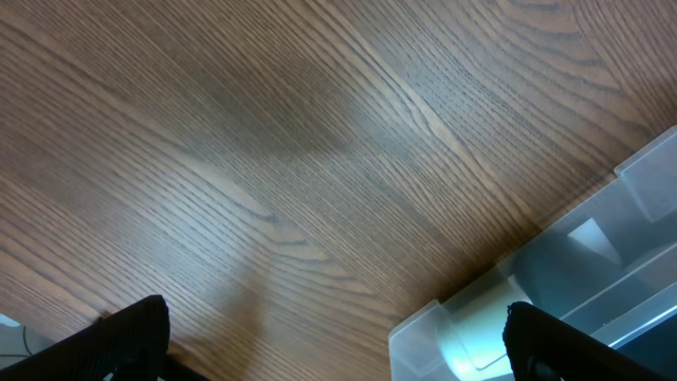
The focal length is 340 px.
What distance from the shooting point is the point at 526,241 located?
1.100 feet

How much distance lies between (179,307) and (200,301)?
0.076ft

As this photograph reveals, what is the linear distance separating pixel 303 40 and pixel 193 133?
0.117 metres

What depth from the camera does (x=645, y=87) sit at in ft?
0.939

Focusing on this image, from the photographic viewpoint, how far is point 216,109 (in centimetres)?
27.8

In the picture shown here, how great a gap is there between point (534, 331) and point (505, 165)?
0.252 m

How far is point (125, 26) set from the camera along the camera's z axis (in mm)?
254

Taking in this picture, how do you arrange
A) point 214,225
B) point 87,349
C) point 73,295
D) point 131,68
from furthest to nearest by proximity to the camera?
1. point 73,295
2. point 214,225
3. point 131,68
4. point 87,349

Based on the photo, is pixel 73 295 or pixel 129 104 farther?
pixel 73 295

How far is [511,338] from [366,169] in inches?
8.61

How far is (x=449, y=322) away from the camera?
1.037ft

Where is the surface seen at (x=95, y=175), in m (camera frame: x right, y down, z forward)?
(-0.210, -0.014, 0.293)

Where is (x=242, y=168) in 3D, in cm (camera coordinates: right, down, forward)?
(-8.4, -2.0, 29.7)

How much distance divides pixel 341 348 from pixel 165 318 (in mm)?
314

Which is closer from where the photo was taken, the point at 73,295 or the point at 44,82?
the point at 44,82

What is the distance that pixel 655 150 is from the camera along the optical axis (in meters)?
0.304

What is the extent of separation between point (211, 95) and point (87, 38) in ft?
0.317

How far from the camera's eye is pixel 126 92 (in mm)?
270

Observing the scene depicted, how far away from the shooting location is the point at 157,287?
0.335m

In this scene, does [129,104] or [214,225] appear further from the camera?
[214,225]

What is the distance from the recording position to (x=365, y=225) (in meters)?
0.321

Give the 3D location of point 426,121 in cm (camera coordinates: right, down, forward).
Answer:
(7.3, -5.9, 28.9)

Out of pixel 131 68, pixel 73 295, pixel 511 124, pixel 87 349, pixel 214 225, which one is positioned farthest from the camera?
pixel 73 295

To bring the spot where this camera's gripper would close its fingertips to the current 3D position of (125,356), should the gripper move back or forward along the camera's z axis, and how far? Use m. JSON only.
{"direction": "back", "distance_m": 0.019}

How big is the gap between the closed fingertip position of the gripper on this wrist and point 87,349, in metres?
0.056

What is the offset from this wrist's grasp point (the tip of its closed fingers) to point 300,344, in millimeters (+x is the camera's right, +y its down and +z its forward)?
(-41, 130, 273)

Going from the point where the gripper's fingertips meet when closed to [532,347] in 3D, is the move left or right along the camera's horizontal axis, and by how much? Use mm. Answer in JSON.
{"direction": "right", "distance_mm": 47}
